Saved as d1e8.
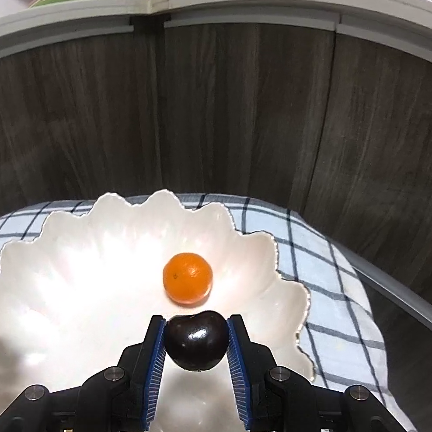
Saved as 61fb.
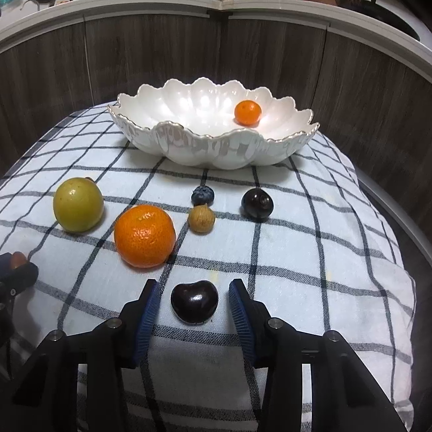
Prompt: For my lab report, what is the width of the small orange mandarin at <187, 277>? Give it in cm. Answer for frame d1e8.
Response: 4

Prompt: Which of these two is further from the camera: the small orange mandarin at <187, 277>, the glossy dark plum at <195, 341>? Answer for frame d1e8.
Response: small orange mandarin

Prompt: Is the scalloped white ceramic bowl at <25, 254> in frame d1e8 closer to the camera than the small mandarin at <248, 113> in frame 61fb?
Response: yes

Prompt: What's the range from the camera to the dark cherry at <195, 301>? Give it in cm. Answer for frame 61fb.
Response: 11

